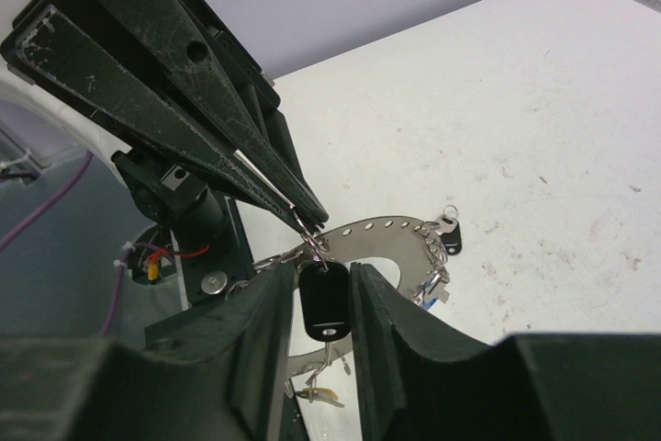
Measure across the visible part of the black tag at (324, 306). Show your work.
Real span ≈ 3.4 cm
Edge pixels: (323, 266), (325, 341)
Span in pixels = √((325 - 323)² + (341 - 266)²) = 75 px
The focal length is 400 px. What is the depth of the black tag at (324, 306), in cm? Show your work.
Depth = focal length · real span / span in pixels = 400 · 3.4 / 75 = 18.1 cm
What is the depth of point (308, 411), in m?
0.358
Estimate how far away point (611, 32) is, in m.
0.603
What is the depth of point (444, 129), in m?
0.541
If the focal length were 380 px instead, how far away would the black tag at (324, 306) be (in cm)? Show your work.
Depth = focal length · real span / span in pixels = 380 · 3.4 / 75 = 17.2 cm
